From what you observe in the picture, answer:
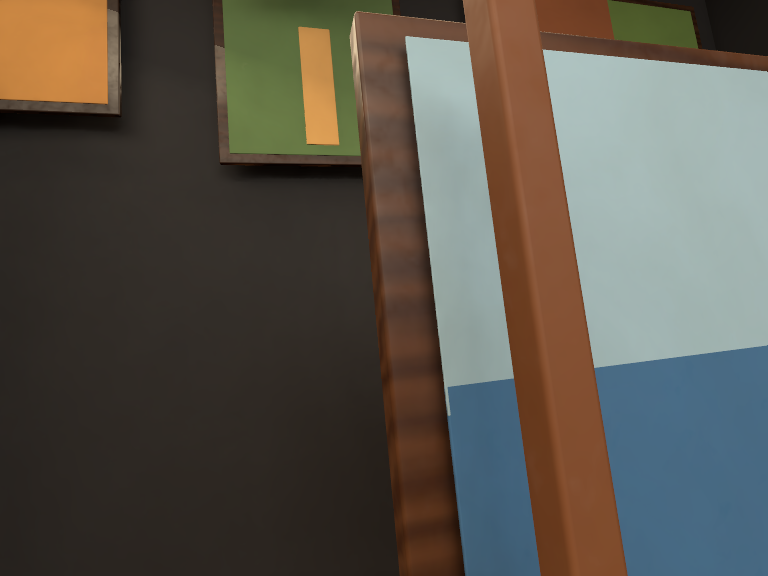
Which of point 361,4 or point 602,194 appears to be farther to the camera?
point 361,4

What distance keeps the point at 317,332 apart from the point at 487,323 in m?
1.14

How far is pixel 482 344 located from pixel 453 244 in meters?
0.10

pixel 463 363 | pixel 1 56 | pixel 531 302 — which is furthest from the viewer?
pixel 1 56

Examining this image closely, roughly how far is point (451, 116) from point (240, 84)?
4.302 feet

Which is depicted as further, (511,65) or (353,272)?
(353,272)

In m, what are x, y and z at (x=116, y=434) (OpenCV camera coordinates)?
(-0.849, 0.465, 1.290)

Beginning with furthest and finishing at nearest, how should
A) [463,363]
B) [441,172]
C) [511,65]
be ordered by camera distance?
[441,172]
[463,363]
[511,65]

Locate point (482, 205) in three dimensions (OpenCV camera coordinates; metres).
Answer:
(0.104, -0.087, 0.429)

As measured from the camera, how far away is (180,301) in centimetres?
139.3

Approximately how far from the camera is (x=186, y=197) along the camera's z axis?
57.07 inches

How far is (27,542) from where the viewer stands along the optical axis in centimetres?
119.6

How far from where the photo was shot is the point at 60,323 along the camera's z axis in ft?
4.26

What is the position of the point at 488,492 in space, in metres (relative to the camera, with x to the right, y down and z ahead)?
(0.099, 0.193, 0.383)

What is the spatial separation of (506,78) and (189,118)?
1529 mm

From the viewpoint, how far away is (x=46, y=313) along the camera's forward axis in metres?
1.29

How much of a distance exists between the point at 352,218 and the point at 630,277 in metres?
1.22

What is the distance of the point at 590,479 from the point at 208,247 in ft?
4.70

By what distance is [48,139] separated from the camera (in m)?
1.37

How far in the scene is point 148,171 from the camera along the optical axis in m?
1.43

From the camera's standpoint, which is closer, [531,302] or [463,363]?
[531,302]

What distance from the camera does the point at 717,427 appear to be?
45.7 cm

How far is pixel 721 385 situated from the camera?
0.47 metres
